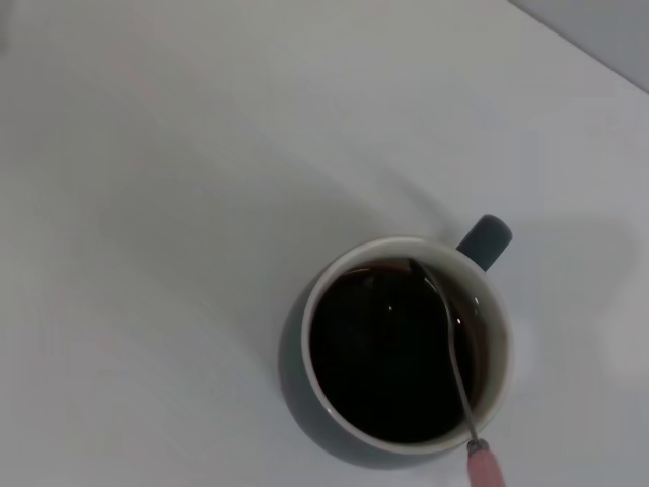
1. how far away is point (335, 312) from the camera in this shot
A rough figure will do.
29 centimeters.
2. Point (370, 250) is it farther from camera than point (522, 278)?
No.
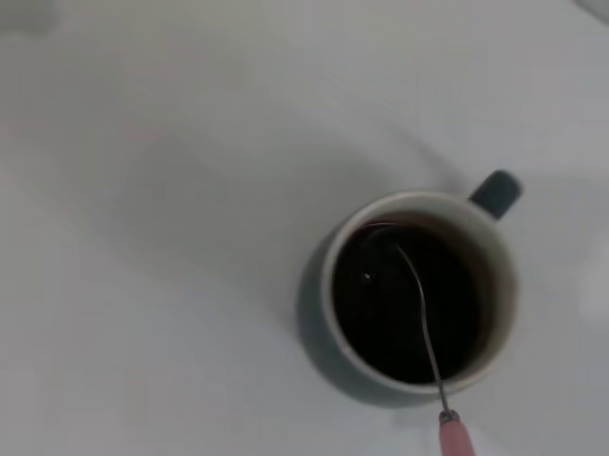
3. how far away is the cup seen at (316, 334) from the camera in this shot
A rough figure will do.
30 centimeters.
